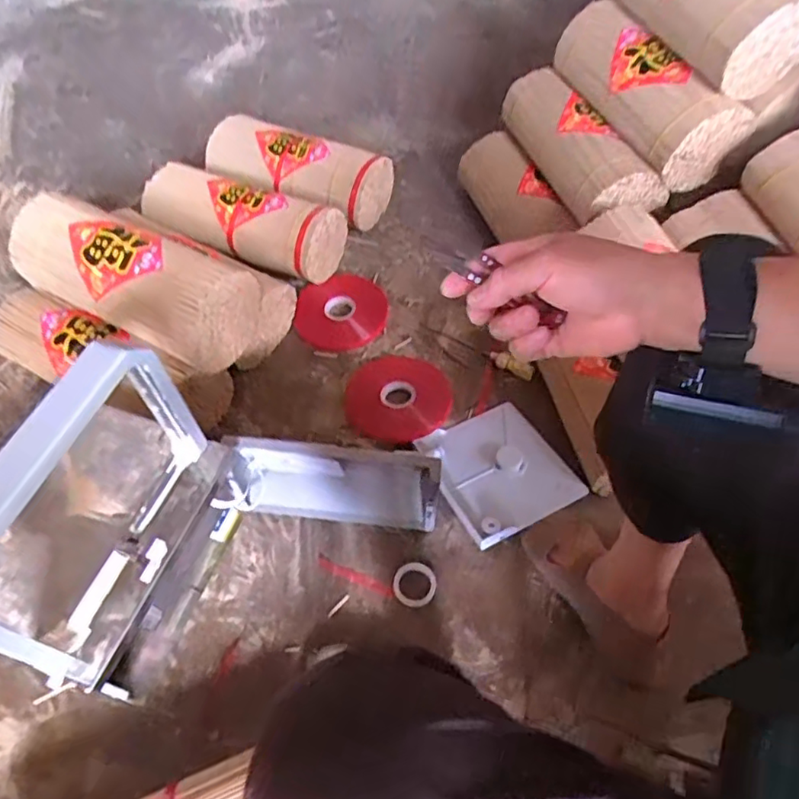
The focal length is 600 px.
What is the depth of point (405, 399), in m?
0.861
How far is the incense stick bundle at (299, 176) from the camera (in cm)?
106.1
